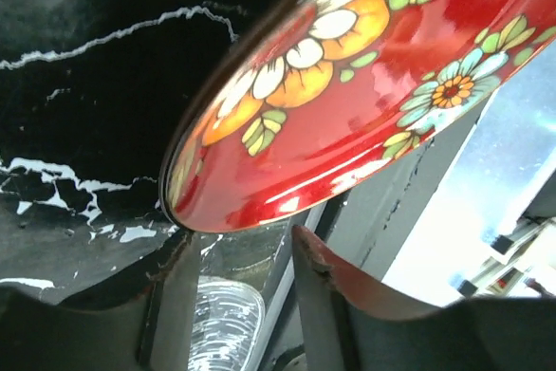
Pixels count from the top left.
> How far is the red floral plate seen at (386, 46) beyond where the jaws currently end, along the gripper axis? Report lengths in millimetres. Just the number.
15
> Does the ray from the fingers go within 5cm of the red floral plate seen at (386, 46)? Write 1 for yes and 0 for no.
0
